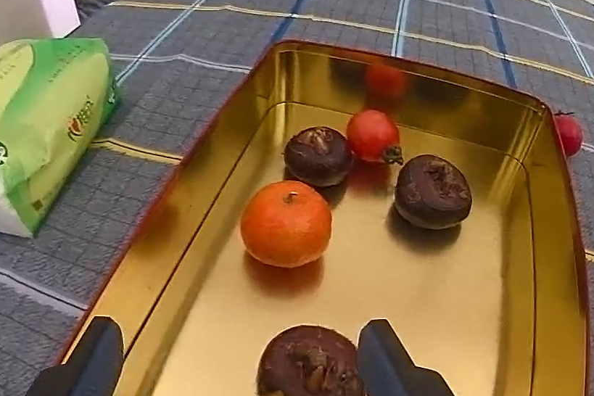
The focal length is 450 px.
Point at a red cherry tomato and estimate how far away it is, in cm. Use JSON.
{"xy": [375, 141], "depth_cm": 23.4}
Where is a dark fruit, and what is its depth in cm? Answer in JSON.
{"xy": [310, 389], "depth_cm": 14.7}
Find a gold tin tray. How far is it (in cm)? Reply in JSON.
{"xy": [484, 301], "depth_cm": 19.0}
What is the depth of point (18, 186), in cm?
21.6
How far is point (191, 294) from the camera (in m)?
0.204
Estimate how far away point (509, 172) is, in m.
0.244
